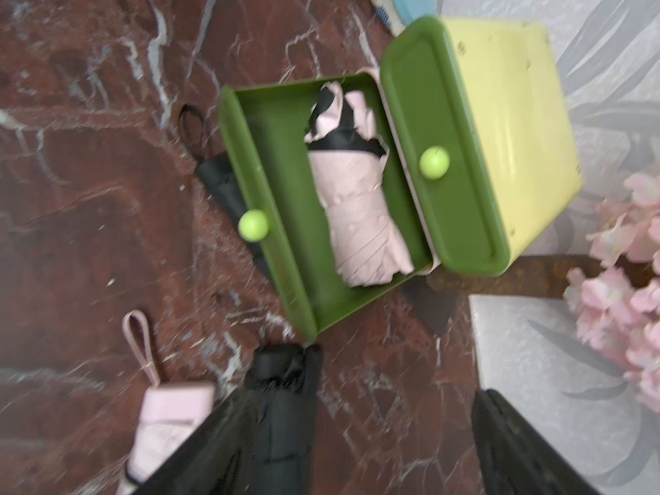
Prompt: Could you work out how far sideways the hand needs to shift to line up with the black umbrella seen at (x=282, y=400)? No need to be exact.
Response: Left 3 inches.

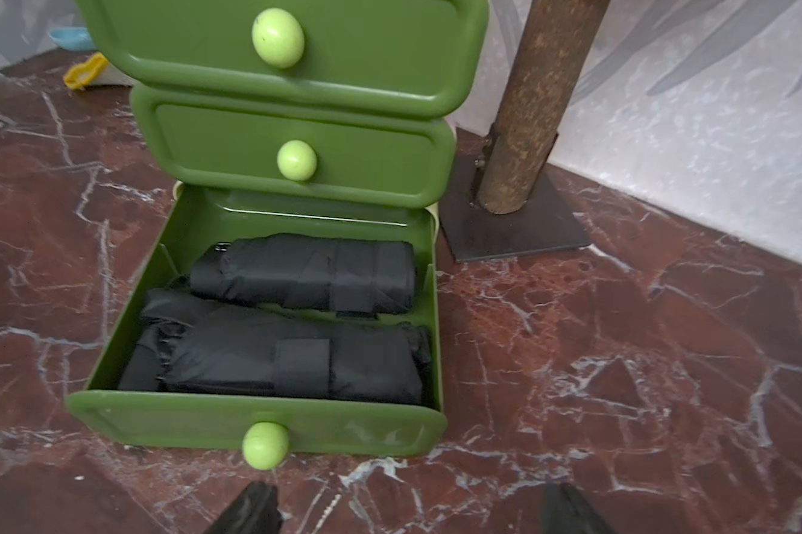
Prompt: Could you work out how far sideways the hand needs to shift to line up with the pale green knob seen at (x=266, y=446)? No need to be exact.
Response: Left 3 inches.

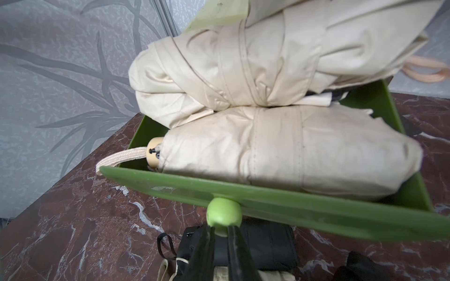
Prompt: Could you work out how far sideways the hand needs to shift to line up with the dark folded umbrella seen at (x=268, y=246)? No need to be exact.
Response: Right 2 inches.

